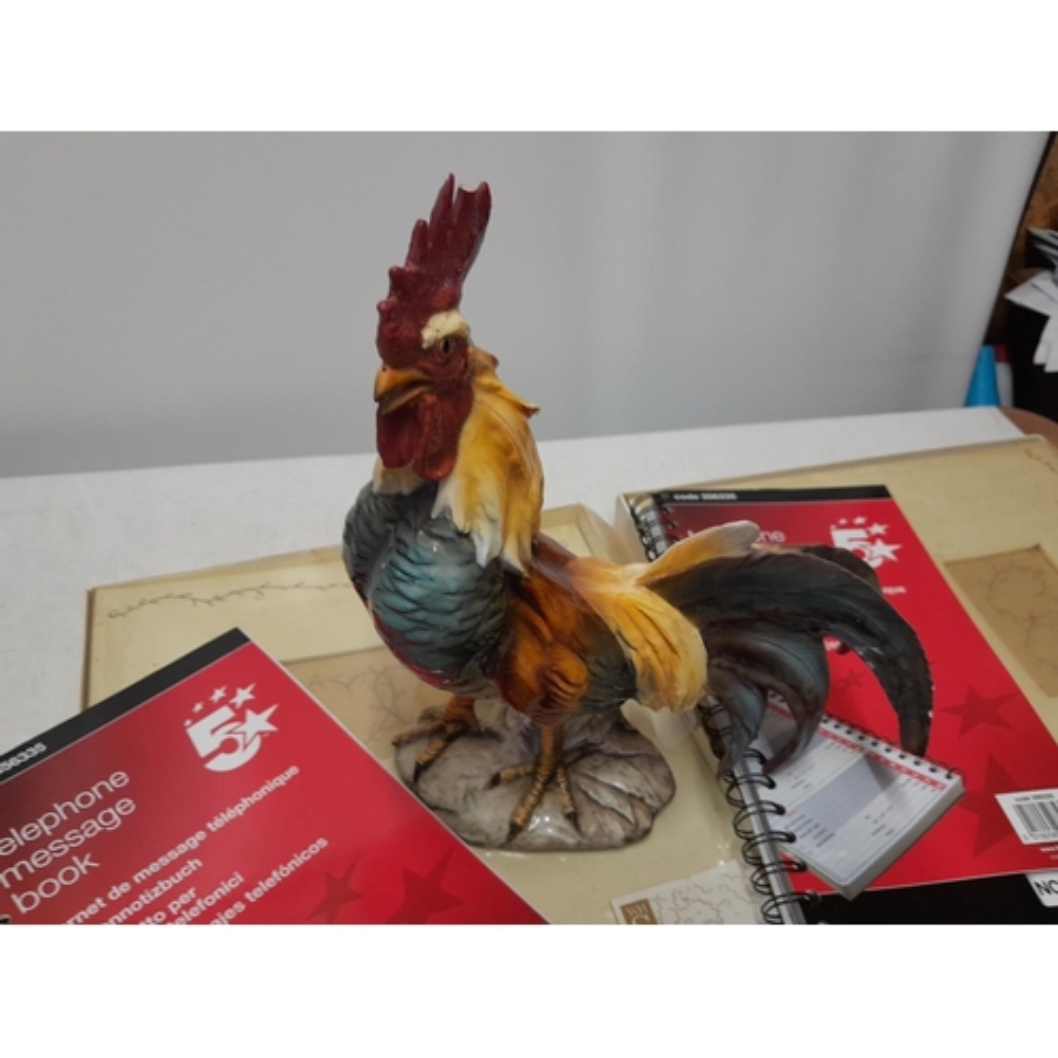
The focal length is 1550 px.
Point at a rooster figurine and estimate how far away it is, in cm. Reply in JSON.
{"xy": [553, 597], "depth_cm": 61.5}
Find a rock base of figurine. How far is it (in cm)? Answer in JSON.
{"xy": [591, 769], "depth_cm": 69.8}
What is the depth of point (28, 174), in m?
0.796
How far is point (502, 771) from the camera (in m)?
0.690
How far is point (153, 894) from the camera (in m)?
0.645
